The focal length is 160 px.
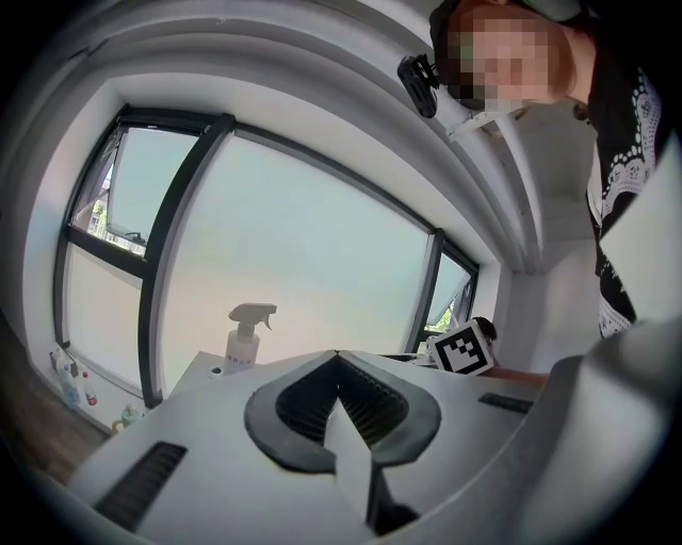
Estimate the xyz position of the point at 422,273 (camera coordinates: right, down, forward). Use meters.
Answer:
(0.656, 0.001, 1.182)

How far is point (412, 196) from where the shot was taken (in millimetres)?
900

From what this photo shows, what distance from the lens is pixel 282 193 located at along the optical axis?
776mm

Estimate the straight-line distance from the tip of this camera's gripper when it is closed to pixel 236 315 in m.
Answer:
0.234

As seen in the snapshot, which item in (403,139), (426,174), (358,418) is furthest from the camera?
(426,174)

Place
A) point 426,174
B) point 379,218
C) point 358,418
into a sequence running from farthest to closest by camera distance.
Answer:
1. point 379,218
2. point 426,174
3. point 358,418

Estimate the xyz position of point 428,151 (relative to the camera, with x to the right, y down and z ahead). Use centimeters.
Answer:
(51.9, -70.4, 72.7)

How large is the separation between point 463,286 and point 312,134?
1937 mm

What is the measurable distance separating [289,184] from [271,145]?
25.9 centimetres

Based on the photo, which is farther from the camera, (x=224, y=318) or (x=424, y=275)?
(x=424, y=275)

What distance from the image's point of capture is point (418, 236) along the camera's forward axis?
116.6 centimetres

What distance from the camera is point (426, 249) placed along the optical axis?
1.203m

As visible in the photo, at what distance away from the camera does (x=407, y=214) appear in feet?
3.437

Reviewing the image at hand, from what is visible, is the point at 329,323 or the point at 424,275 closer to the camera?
the point at 329,323

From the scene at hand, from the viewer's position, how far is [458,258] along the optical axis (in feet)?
4.311

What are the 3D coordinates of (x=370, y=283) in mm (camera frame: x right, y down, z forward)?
(198, 69, 1008)

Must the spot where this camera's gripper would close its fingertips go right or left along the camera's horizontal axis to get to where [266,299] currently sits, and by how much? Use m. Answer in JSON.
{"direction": "left", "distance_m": 0.376}

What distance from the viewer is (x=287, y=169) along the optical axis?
2.542ft

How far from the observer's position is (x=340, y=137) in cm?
63.1

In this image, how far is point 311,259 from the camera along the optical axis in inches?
33.69

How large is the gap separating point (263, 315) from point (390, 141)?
34.40 inches

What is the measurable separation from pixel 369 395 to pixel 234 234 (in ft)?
2.811

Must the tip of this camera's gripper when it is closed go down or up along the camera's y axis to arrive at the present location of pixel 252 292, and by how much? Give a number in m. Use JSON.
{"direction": "down", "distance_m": 0.043}

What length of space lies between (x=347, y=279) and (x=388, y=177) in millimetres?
640

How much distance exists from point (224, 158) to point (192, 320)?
0.865 metres

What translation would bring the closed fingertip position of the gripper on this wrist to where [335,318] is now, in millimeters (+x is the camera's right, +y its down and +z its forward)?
(-32, 217, 814)
